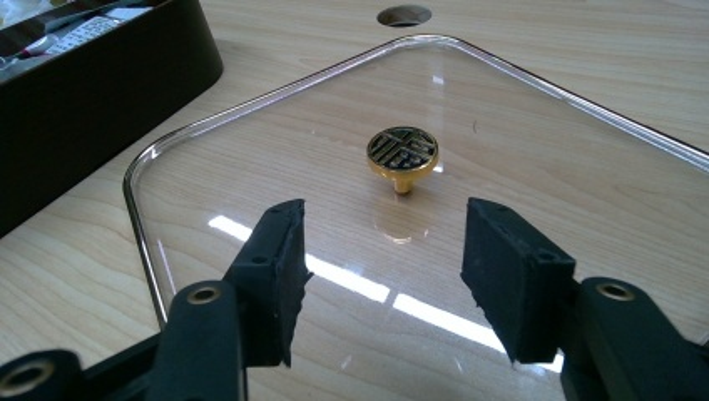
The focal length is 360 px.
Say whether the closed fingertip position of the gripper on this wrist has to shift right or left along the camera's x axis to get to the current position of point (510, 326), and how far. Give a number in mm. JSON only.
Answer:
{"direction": "right", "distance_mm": 25}

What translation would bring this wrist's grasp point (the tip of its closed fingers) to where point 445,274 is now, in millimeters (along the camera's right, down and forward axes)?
(30, 25, 42)

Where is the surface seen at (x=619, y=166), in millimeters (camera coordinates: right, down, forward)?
(135, -17, 184)

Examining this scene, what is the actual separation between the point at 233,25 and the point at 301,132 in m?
0.202

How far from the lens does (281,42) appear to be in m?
0.321

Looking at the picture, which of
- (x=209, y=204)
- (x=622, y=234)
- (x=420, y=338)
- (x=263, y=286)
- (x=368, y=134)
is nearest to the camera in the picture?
(x=263, y=286)

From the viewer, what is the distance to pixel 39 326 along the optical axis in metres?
0.158

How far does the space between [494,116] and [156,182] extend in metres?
0.206

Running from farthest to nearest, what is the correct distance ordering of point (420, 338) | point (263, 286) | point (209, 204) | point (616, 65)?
point (616, 65)
point (209, 204)
point (420, 338)
point (263, 286)

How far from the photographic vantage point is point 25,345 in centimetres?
15.3

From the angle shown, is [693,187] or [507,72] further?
[507,72]

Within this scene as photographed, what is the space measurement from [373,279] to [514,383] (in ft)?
0.208

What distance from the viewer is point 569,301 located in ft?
0.230

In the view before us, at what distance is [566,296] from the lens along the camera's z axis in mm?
71

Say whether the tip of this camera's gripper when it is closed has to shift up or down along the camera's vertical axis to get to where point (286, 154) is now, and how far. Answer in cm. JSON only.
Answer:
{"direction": "up", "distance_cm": 3.4}

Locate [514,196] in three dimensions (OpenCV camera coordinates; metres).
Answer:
(0.079, -0.002, 0.179)

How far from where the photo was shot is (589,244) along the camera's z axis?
156 millimetres

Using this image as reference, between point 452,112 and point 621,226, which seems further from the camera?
point 452,112

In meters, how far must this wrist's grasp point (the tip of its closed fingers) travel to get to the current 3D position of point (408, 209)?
0.070

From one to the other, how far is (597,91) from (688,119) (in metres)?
0.048

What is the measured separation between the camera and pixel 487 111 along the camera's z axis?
22.5 cm

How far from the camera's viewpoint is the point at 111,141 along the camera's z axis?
0.749ft

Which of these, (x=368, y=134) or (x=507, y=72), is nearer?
(x=368, y=134)

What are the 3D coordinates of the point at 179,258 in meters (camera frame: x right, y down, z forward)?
(-0.084, 0.028, 0.175)

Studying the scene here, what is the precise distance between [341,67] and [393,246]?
169 mm

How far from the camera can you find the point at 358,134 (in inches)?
8.78

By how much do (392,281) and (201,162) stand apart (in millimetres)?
140
